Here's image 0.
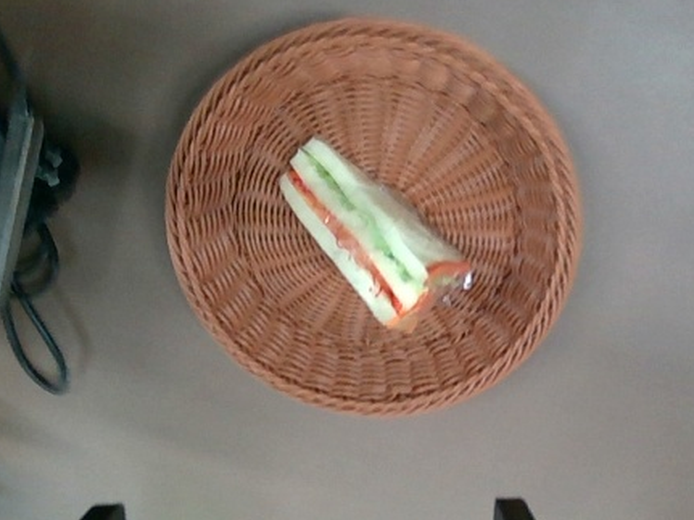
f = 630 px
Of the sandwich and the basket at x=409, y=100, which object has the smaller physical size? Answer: the sandwich
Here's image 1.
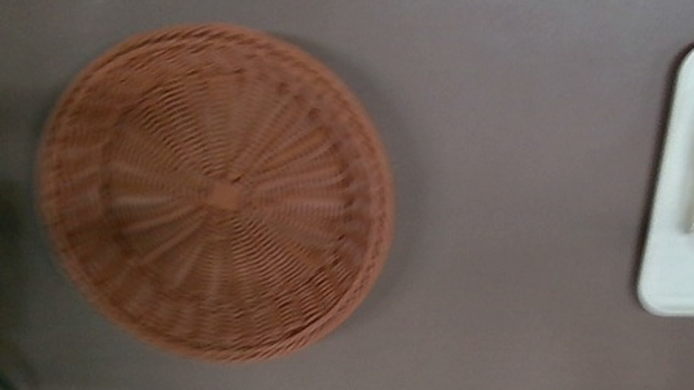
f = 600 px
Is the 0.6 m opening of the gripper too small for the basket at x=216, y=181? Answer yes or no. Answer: no
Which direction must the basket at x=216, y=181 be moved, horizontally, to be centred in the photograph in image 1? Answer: right
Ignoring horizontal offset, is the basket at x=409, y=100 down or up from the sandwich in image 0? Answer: up
